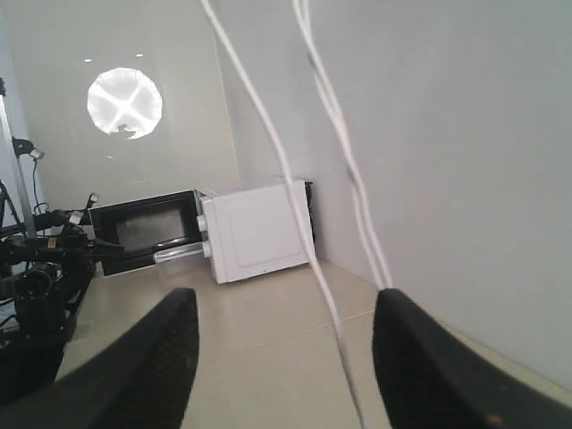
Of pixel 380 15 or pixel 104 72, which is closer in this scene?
pixel 380 15

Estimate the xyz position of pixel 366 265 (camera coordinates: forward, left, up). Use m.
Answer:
(1.050, -0.195, -0.161)

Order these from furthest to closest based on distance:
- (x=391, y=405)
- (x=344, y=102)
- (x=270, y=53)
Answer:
(x=270, y=53)
(x=344, y=102)
(x=391, y=405)

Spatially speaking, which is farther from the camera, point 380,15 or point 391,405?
point 380,15

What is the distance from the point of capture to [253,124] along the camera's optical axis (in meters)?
1.698

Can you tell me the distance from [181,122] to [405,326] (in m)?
2.017

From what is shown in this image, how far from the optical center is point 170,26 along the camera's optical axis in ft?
6.452

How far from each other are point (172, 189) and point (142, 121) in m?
0.329

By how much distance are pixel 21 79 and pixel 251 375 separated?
168.5 centimetres

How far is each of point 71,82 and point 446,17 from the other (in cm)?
168.6

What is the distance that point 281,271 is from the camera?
4.118 feet

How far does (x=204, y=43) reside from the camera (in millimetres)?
2010

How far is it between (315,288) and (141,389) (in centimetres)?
102.8

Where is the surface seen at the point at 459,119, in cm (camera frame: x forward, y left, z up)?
(68.2, -26.9, 12.2)

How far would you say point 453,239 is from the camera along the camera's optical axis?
2.472ft

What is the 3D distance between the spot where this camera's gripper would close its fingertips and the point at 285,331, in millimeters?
803

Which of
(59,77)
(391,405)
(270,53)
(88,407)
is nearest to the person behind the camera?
(88,407)

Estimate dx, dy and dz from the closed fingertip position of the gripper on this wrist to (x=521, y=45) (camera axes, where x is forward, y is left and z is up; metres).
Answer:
(0.438, -0.297, 0.224)

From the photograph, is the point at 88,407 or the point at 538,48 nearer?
the point at 88,407

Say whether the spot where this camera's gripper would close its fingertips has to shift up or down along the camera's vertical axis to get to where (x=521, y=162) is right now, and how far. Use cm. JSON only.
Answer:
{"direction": "up", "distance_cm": 8.0}

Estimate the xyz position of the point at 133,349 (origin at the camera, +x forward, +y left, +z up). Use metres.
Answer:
(0.085, 0.029, -0.029)

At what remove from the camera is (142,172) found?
6.569ft

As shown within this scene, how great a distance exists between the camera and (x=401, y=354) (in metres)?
0.097

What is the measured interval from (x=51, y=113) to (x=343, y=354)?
1690mm

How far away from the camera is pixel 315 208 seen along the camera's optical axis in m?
1.278

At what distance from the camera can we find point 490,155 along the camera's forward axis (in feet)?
2.107

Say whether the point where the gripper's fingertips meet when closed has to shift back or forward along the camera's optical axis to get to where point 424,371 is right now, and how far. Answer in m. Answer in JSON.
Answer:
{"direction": "back", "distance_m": 0.035}
